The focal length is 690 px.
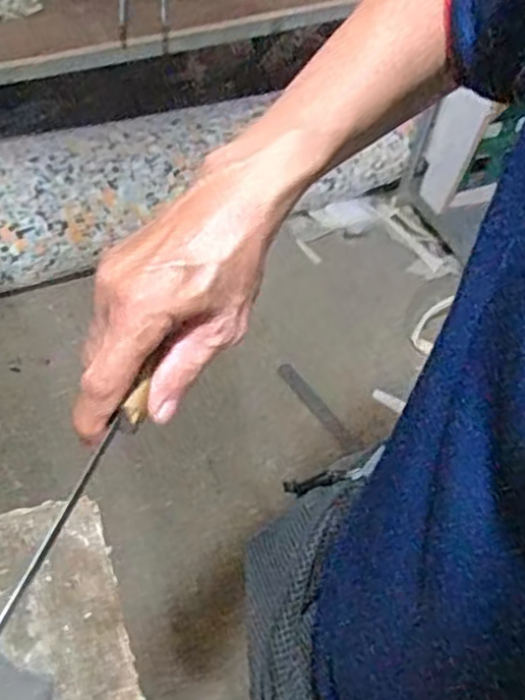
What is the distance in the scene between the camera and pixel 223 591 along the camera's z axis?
1349 mm

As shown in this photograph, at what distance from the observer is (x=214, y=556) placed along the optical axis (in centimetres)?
139.9

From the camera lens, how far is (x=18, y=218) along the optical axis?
63.92 inches

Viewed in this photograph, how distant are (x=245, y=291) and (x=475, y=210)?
5.970 feet

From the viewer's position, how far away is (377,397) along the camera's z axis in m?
1.669

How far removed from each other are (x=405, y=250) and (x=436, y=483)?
1699mm

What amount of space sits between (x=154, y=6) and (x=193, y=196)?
133.1 centimetres

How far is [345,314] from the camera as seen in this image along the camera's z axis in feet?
6.603

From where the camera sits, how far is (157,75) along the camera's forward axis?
2.229m

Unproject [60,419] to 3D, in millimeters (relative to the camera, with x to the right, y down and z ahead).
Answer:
(-470, 163, 1546)

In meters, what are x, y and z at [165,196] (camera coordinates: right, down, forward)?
(-0.250, -0.380, 1.738)

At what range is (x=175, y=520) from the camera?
145.6cm

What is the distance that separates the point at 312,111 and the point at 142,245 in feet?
0.381

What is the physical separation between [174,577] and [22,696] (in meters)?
1.138

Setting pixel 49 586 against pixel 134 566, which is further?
pixel 134 566

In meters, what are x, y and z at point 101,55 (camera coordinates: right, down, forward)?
(-0.335, -0.599, 1.412)

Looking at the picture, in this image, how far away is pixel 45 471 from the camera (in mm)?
1471

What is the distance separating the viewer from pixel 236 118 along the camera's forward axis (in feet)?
6.090

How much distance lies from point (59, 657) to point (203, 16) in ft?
4.537
